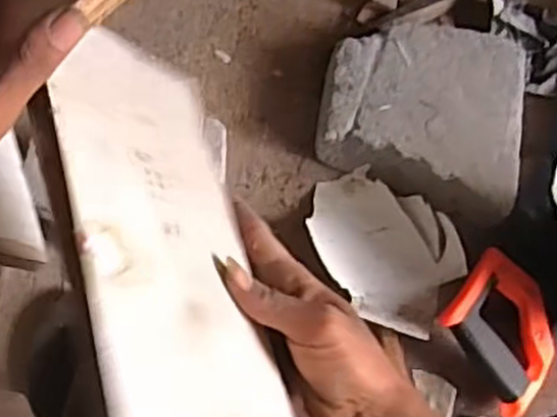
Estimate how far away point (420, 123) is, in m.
0.778
